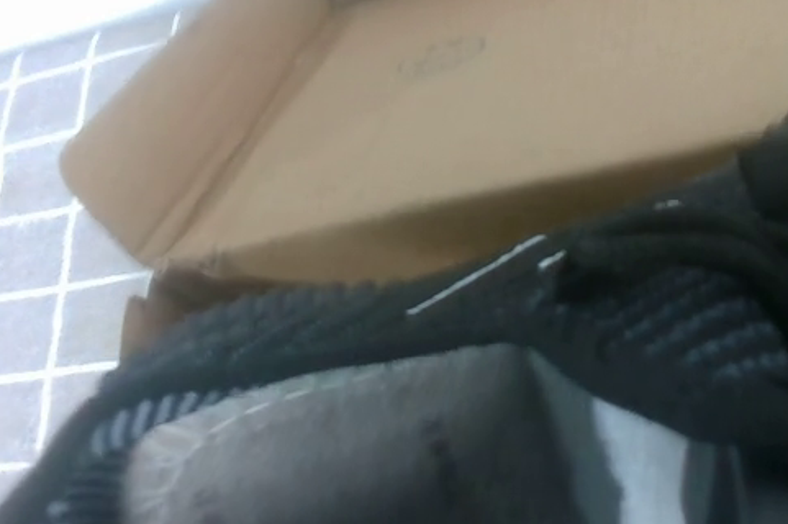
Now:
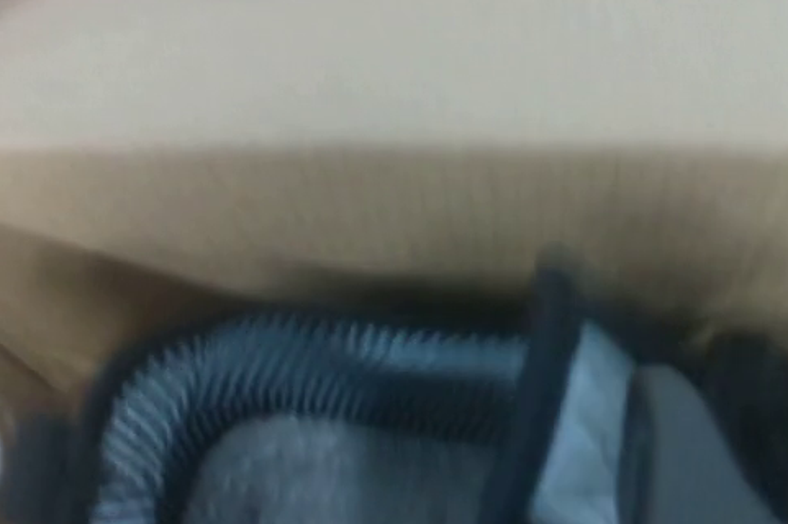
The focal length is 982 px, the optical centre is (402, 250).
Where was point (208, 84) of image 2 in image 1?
[426, 157]
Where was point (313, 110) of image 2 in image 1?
[507, 164]
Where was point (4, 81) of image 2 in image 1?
[283, 184]
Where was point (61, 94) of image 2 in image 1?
[325, 187]
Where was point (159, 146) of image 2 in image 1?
[403, 215]
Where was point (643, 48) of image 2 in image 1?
[761, 54]
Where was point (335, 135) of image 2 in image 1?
[526, 182]
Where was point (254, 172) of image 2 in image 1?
[473, 220]
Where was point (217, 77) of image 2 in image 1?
[431, 150]
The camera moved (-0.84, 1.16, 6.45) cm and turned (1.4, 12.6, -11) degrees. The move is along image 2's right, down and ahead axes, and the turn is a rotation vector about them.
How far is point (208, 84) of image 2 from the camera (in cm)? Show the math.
Same point in image 1: (426, 157)
Lens distortion: small
Corrected for the turn = (426, 157) rotated by (-1.4, -12.6, 11) degrees = (225, 165)
Parallax in y = 165 - 84 = 81 px
Pixels from centre = 165 - 250 = -85 px
Depth = (focal length · move down - pixels from centre · move ahead) / parallax = (982 · 1.16 - (-85) · 6.45) / 81 = (1139.12 - (-548.25)) / 81 = 1687.37 / 81 = 20.8 cm
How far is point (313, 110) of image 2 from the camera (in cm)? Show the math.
Same point in image 1: (507, 164)
Lens distortion: small
Corrected for the turn = (507, 164) rotated by (-1.4, -12.6, 11) degrees = (304, 189)
Parallax in y = 189 - 110 = 79 px
Pixels from centre = 189 - 250 = -61 px
Depth = (focal length · move down - pixels from centre · move ahead) / parallax = (982 · 1.16 - (-61) · 6.45) / 79 = (1139.12 - (-393.45)) / 79 = 1532.57 / 79 = 19.4 cm
